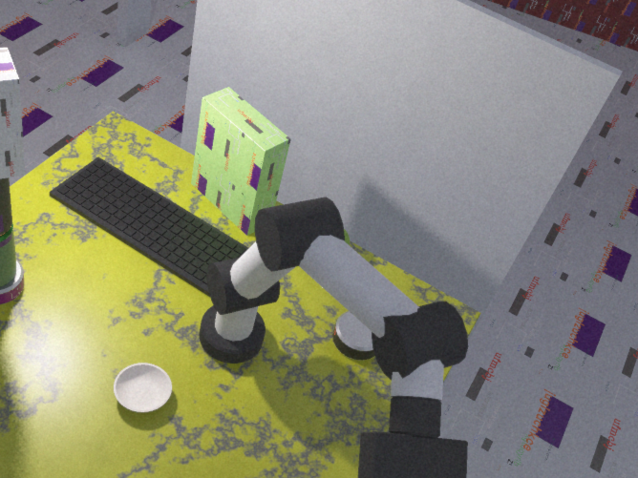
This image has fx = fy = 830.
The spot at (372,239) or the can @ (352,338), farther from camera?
The spot at (372,239)

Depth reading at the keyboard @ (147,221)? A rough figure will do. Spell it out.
One hundred forty-eight centimetres

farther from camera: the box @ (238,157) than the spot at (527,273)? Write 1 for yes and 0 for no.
0

